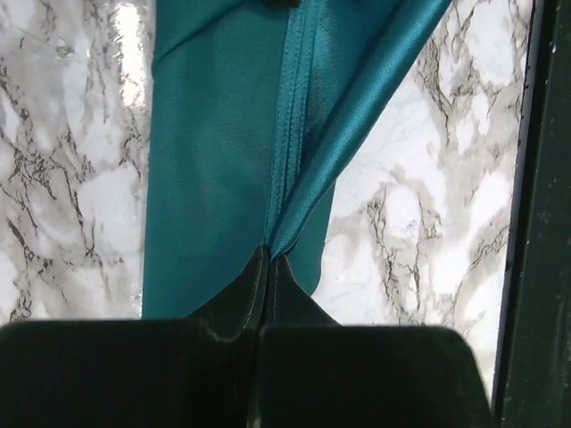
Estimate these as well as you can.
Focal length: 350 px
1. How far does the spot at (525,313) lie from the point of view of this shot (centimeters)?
27.1 centimeters, roughly.
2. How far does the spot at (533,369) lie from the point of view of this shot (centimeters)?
28.2 centimeters, roughly.
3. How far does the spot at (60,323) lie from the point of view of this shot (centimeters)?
3.4 centimeters, roughly.
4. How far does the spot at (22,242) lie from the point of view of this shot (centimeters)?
16.2 centimeters, roughly.
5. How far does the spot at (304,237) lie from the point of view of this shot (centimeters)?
19.6 centimeters, roughly.
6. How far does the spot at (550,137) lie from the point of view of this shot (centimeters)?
25.2 centimeters, roughly.
